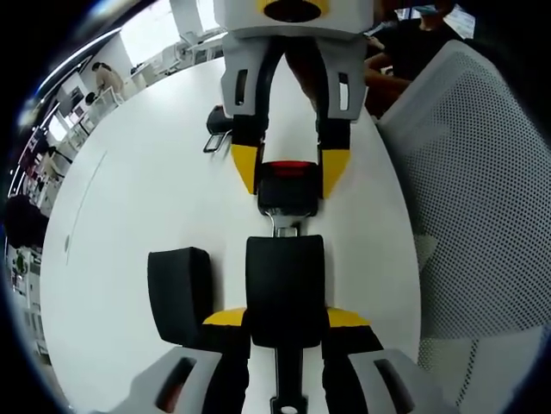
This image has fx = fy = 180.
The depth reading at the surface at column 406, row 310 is 4.6 inches.
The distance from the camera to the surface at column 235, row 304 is 5.1 inches.
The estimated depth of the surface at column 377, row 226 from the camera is 5.8 inches.
